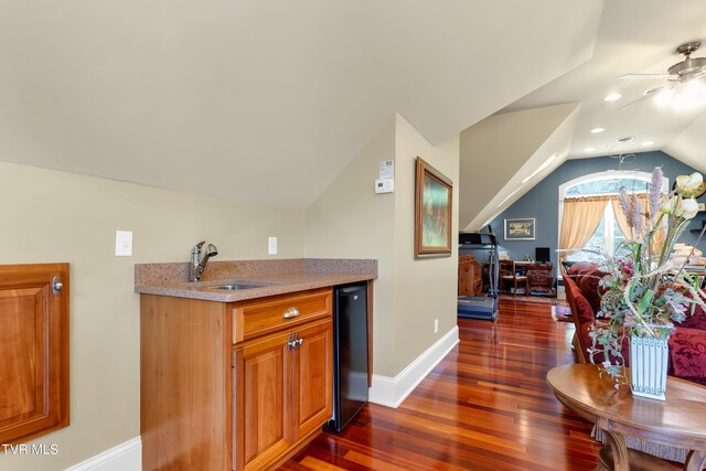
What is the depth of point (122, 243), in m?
1.560
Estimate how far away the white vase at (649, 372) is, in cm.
126.2
